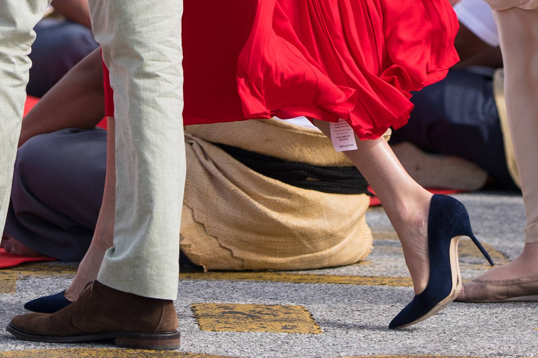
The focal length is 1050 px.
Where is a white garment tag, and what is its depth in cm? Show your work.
Location: (342, 136)
Edges: (338, 120), (348, 150)
Span in pixels = √((348 − 338)² + (150 − 120)²) = 32 px
Actual span ≈ 6.0 cm
Distance from the camera = focal length × actual span ÷ span in pixels = 1050 × 6.0 ÷ 32 = 196.9 cm
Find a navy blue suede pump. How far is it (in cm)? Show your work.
Location: (440, 261)
Edges: (422, 320), (458, 201)
Span in pixels = √((458 − 422)² + (320 − 201)²) = 124 px
Actual span ≈ 23.0 cm
Distance from the camera = focal length × actual span ÷ span in pixels = 1050 × 23.0 ÷ 124 = 194.8 cm
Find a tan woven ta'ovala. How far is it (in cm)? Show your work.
Location: (266, 203)
Edges: (188, 174), (371, 242)
Span in pixels = √((371 − 188)² + (242 − 174)²) = 195 px
Actual span ≈ 44.0 cm
Distance from the camera = focal length × actual span ÷ span in pixels = 1050 × 44.0 ÷ 195 = 236.9 cm
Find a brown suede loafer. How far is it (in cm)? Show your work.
Location: (104, 321)
Edges: (7, 326), (177, 321)
Span in pixels = √((177 − 7)² + (326 − 321)²) = 170 px
Actual span ≈ 28.6 cm
Distance from the camera = focal length × actual span ÷ span in pixels = 1050 × 28.6 ÷ 170 = 176.6 cm
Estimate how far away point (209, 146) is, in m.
2.390
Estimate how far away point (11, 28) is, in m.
1.651
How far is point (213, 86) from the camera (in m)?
2.052
